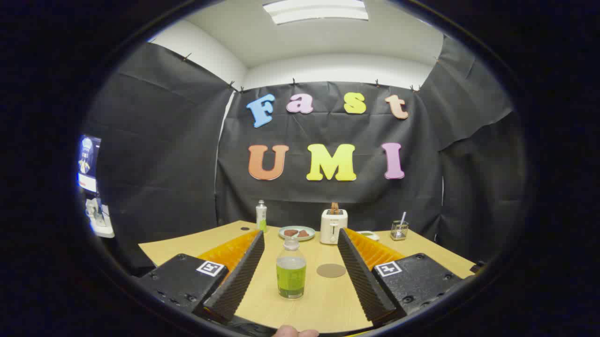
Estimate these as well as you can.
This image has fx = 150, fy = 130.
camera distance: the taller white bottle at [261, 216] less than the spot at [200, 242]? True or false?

False.

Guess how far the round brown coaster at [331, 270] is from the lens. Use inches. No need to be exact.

14 inches.

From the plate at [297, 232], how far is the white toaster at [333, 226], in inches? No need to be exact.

9 inches.

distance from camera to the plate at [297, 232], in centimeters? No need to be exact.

73 centimeters.

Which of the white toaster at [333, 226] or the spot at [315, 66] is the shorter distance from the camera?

The white toaster at [333, 226].

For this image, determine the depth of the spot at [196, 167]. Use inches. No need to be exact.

33 inches.

